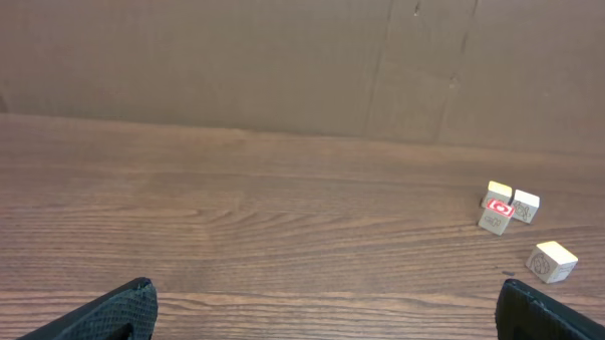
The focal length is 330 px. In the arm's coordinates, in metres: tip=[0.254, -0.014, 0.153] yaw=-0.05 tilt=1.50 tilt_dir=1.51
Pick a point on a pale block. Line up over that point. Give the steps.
Pale block: at (525, 204)
Going straight down, the gripper lands: below the image
Gap right in the image ≈ 0.290 m
Gap up in the image ≈ 0.294 m
Image right, in the arm's axes = (cos(yaw), sin(yaw)) = (cos(-0.05), sin(-0.05)) = (0.999, -0.050)
Image up, in the arm's axes = (-sin(yaw), cos(yaw)) = (0.050, 0.999)
Move = gap right * image right + gap up * image up = 0.290 * (0.999, -0.050) + 0.294 * (0.050, 0.999) = (0.304, 0.279) m
Goal = tip + move = (0.254, -0.014) + (0.304, 0.279) = (0.558, 0.265) m
Distance to move = sqrt(0.304^2 + 0.279^2) = 0.413 m
Lined up already (within 0.02 m)? 0.413 >= 0.02, so no
